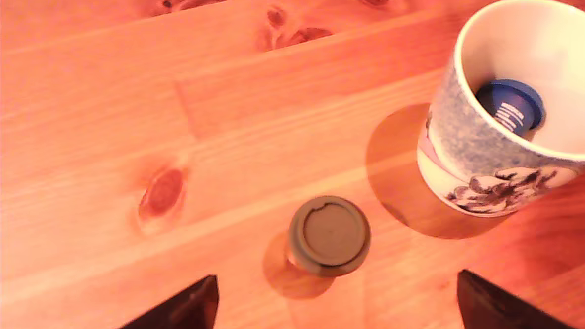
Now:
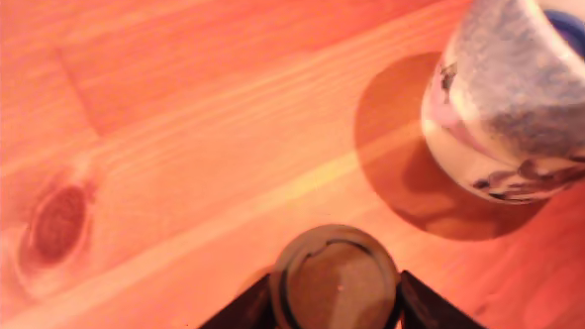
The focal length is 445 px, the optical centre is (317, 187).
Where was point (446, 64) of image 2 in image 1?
[428, 111]
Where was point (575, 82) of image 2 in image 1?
[484, 125]
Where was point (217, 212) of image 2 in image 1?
[264, 196]
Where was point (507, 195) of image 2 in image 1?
[469, 207]
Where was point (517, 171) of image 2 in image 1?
[469, 186]
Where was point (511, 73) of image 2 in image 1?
[455, 118]
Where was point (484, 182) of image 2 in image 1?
[453, 195]
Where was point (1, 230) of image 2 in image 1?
[130, 191]
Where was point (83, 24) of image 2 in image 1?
[194, 67]
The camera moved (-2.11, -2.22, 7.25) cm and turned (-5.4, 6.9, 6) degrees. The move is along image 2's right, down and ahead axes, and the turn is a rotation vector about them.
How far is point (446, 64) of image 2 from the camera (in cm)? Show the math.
Same point in image 1: (428, 111)
Lens distortion: small
Without the rotation = (428, 111) rotated by (5.4, -6.9, -6) degrees = (364, 61)
Parallax in x = 364 - 446 = -82 px
Pixels from centre = 364 - 317 = 47 px
Depth = (focal length * move right - pixels from centre * move ahead) / parallax = (445 * (-2.11) - 47 * 7.25) / (-82) = (-938.95 - 340.75) / (-82) = -1279.7 / (-82) = 15.6 cm
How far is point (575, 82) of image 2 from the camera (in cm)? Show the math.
Same point in image 1: (484, 125)
Lens distortion: small
Without the rotation = (484, 125) rotated by (5.4, -6.9, -6) degrees = (419, 70)
Parallax in x = 419 - 575 = -156 px
Pixels from centre = 419 - 317 = 102 px
Depth = (focal length * move right - pixels from centre * move ahead) / parallax = (445 * (-2.11) - 102 * 7.25) / (-156) = (-938.95 - 739.5) / (-156) = -1678.45 / (-156) = 10.8 cm
